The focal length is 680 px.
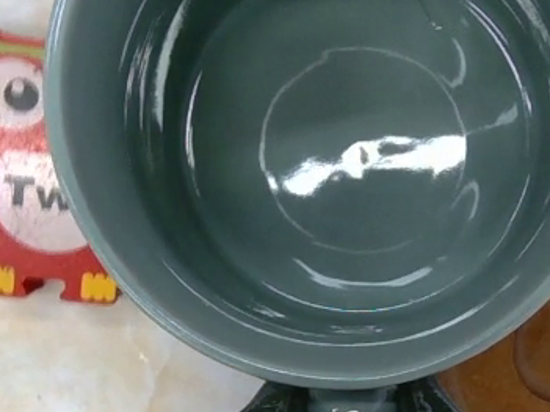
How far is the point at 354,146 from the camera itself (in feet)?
0.424

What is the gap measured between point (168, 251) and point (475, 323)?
5.4 cm

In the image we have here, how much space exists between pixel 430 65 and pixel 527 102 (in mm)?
19

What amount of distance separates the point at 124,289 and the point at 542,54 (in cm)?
7.9

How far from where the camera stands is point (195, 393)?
20.5cm

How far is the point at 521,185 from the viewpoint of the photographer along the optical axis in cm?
12.2

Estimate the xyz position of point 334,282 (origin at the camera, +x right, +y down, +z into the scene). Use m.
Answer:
(0.012, 0.015, 0.130)

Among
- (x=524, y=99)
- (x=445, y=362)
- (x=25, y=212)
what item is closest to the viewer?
(x=445, y=362)

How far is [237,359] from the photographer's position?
10.3cm

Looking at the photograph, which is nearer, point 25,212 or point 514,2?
point 514,2

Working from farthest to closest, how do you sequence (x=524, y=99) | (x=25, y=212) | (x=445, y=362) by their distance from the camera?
(x=25, y=212) → (x=524, y=99) → (x=445, y=362)

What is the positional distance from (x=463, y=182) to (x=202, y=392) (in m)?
0.115

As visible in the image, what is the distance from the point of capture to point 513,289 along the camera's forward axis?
10.1 cm

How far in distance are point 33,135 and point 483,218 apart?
11.7 centimetres

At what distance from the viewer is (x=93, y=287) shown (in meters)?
0.185

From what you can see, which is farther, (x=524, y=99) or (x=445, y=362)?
(x=524, y=99)

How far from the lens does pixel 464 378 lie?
20.3 centimetres

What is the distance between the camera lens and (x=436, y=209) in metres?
0.127

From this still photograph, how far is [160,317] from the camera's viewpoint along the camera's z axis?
10.3cm

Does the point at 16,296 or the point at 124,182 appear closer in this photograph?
the point at 124,182

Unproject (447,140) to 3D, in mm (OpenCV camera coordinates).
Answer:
(33, -12, 126)

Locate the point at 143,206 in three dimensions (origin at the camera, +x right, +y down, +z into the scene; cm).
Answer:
(-2.2, 0.0, 12.2)
